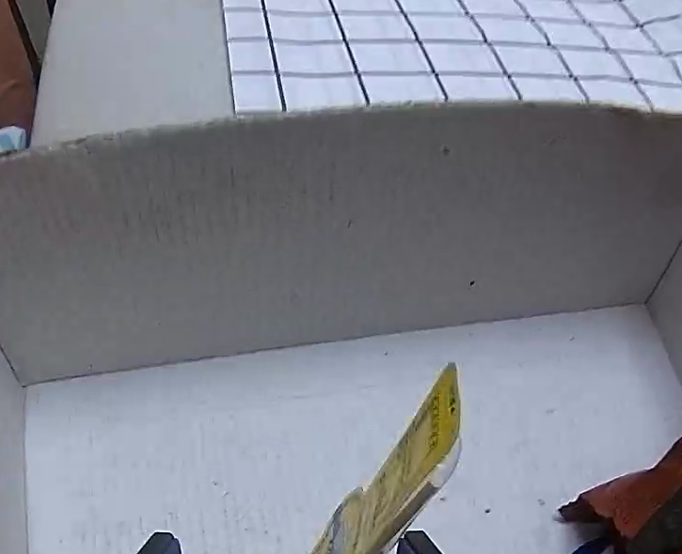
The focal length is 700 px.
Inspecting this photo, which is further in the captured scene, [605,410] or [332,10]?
[332,10]

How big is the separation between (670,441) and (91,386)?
0.233 m

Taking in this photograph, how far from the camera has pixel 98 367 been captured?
25.7 centimetres

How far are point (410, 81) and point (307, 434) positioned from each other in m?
0.238

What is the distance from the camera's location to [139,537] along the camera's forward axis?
0.730 ft

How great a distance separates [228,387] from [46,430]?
2.84 inches

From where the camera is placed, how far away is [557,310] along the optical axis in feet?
0.965

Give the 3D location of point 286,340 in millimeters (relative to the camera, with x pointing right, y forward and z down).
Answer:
(-21, 270, 24)

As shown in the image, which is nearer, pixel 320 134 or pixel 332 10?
pixel 320 134

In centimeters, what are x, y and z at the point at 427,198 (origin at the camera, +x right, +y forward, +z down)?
(2.9, 23.2, -2.6)

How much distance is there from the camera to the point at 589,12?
1.625 feet

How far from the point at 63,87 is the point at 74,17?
0.298 feet

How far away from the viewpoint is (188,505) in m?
0.232

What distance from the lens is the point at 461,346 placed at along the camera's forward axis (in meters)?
0.282

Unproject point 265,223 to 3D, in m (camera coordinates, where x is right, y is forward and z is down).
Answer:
(-0.024, 0.225, -0.017)

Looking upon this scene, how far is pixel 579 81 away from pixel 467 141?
25.2 centimetres

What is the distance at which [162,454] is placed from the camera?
0.798 feet

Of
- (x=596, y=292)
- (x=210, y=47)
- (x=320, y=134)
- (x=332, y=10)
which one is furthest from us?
(x=332, y=10)

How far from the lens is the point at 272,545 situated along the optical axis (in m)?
0.225

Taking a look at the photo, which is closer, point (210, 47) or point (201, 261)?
point (201, 261)

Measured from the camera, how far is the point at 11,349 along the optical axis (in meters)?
0.238

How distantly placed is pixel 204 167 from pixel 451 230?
0.090 metres

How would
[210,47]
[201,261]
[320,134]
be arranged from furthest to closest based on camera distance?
1. [210,47]
2. [201,261]
3. [320,134]
